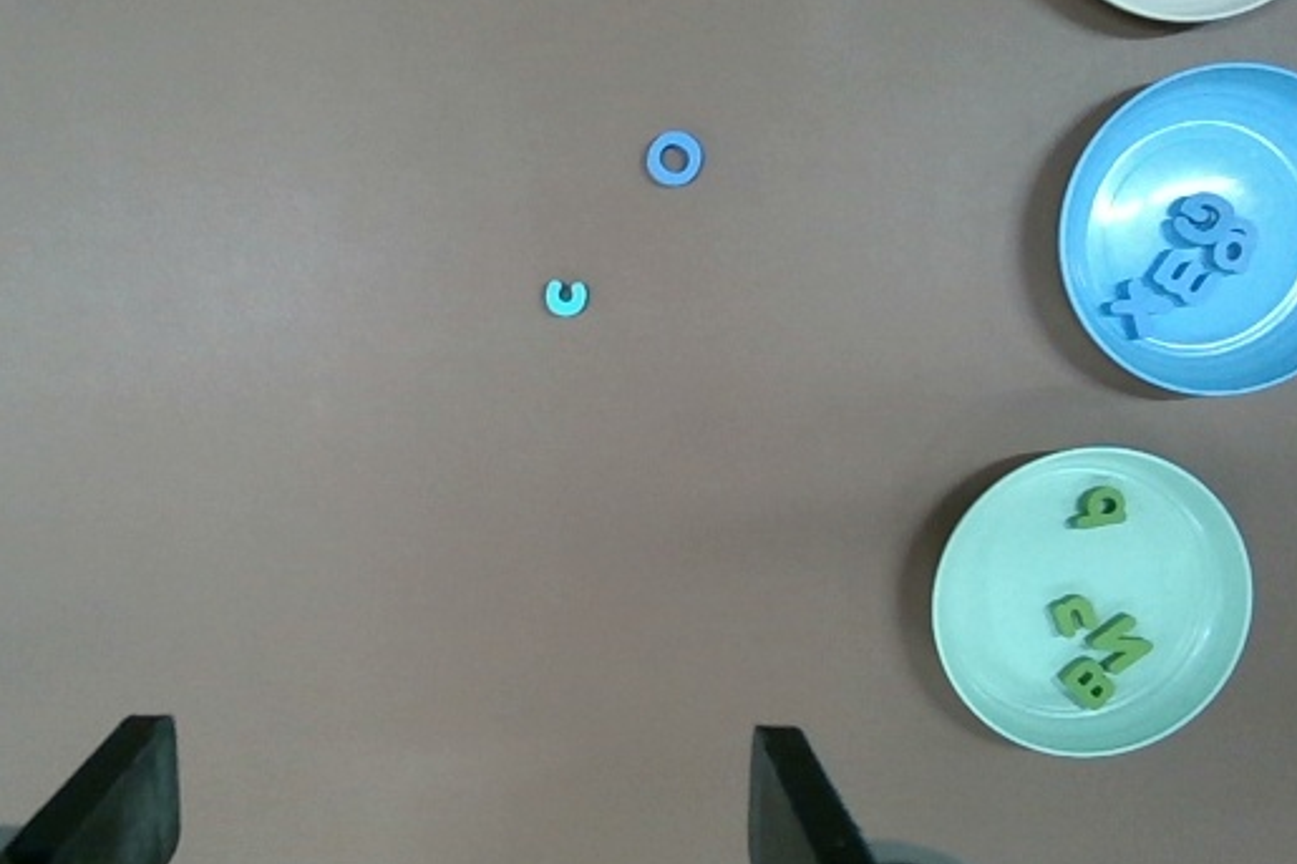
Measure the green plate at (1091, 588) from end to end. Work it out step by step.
True span ≈ 19.3 cm
Edges: (935, 602), (1250, 602)
Span in pixels = 1250 - 935 = 315 px
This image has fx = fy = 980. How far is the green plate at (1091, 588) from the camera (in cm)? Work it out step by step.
Depth = focal length * true span / span in pixels = 980 * 19.3 / 315 = 60.0 cm
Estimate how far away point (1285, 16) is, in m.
0.59
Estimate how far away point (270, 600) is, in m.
0.64
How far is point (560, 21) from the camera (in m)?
0.60
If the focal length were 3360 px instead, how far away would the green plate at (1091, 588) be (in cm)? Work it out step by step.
Depth = focal length * true span / span in pixels = 3360 * 19.3 / 315 = 205.9 cm
